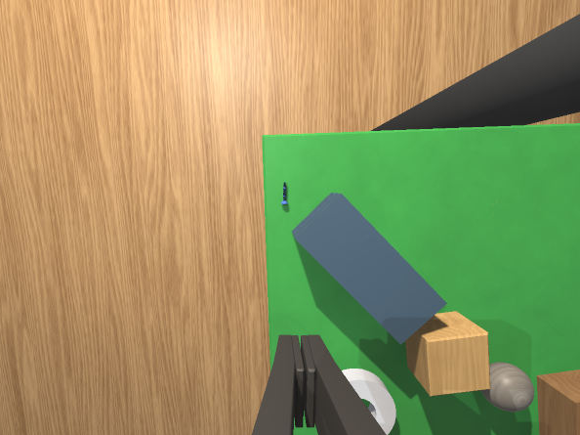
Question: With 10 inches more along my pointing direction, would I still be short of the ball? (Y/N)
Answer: N.

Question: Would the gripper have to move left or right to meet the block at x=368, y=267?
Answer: Right.

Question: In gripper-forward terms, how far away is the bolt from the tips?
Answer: 7.3 inches.

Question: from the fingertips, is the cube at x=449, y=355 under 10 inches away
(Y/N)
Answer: Y.

